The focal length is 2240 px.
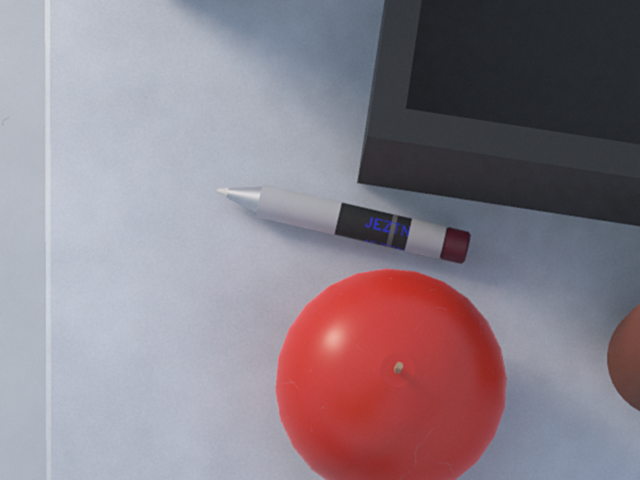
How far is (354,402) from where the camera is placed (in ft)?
2.495

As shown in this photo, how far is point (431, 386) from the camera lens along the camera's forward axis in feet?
2.496

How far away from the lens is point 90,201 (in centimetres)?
84.5

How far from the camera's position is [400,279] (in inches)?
30.78

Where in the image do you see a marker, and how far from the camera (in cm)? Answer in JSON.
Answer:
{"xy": [352, 221], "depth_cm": 83.4}

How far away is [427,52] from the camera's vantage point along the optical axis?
33.75 inches

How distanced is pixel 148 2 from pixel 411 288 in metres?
0.168

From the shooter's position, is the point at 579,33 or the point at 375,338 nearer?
the point at 375,338

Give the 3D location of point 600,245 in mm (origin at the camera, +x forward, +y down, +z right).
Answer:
(848, 2, 106)

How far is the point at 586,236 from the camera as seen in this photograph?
0.848 m

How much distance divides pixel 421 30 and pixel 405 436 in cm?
17.7

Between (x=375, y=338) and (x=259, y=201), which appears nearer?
(x=375, y=338)

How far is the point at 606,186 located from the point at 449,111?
8.3 cm

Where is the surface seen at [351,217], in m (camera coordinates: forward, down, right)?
(0.834, -0.008, 0.012)

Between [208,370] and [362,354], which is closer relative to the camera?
[362,354]

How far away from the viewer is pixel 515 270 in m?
0.845

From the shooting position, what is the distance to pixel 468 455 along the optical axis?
2.548ft

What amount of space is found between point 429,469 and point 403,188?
0.409 ft
